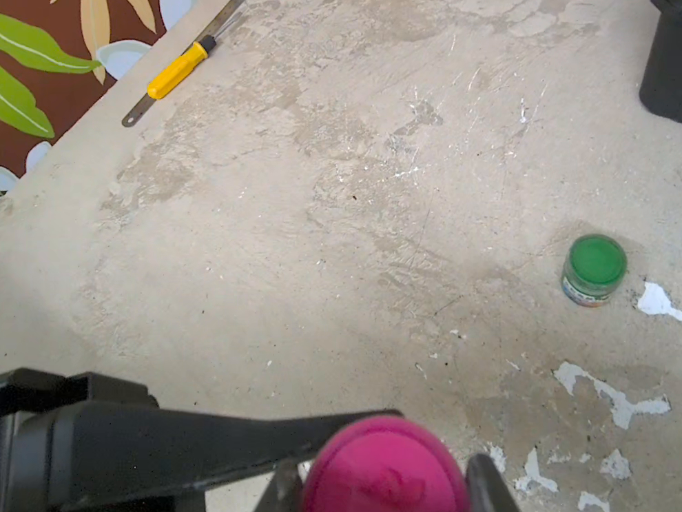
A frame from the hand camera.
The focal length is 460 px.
How far should the end effector advance along its axis to be level with the small green-lidded jar at x=594, y=266?
Answer: 177 mm.
Lateral offset, tool tip to the small green-lidded jar at x=594, y=266?
Answer: Right: 128 mm.
